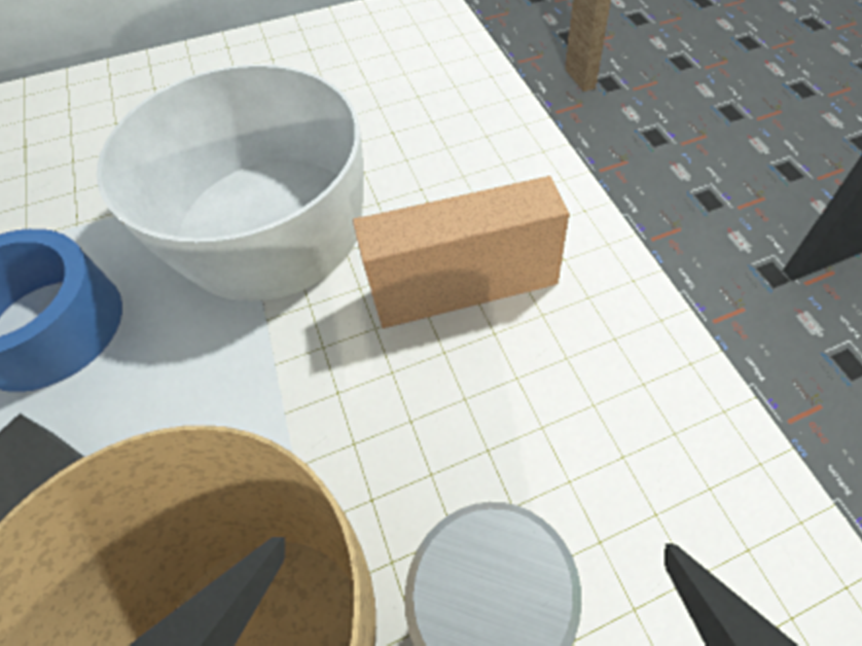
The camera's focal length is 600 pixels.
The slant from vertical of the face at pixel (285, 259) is 9°.
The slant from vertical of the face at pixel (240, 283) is 11°.
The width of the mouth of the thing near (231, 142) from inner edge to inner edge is 16.4 cm.
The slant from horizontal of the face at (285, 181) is 0°.
